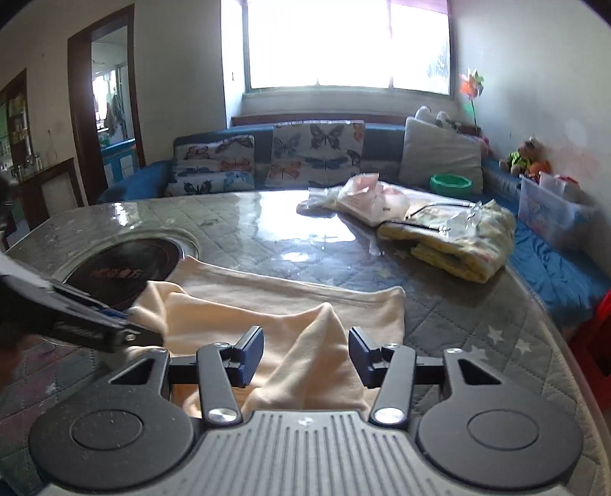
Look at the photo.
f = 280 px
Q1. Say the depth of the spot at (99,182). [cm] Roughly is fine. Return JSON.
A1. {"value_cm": 229}

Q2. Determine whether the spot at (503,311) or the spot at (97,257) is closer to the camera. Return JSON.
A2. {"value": "spot at (503,311)"}

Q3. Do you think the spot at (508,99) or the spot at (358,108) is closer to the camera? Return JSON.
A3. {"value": "spot at (508,99)"}

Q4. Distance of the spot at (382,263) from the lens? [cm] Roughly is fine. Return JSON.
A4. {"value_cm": 38}

